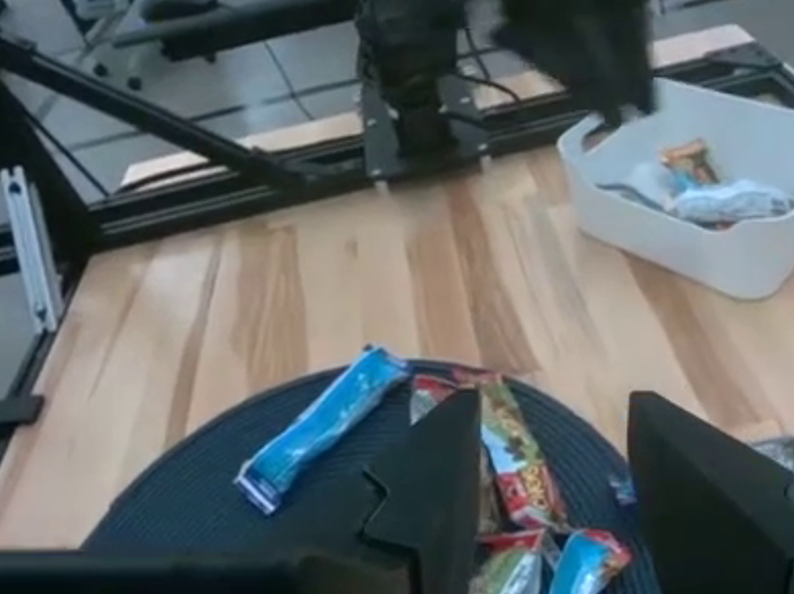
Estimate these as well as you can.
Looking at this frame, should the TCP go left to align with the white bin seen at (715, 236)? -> no
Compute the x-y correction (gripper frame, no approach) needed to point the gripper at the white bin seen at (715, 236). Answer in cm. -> 14.3 right / 6.3 down
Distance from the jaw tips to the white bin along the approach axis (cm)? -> 35.0
